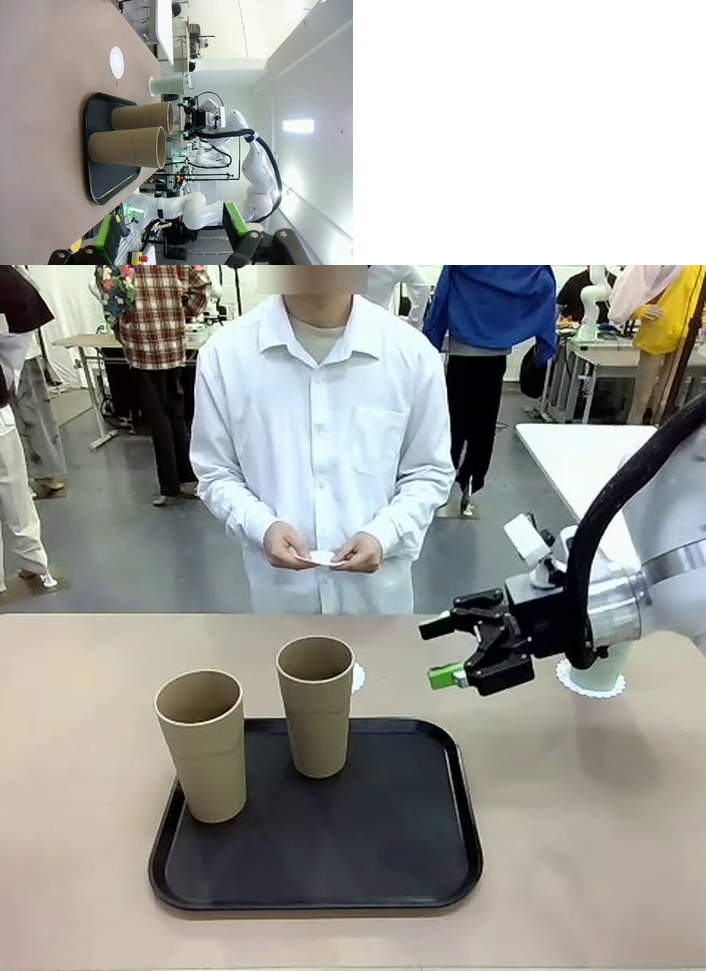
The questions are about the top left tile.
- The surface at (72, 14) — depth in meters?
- 0.309 m
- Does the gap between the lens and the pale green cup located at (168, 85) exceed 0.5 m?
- yes
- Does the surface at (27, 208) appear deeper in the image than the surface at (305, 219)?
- no
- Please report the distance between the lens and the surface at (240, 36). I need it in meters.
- 3.755 m
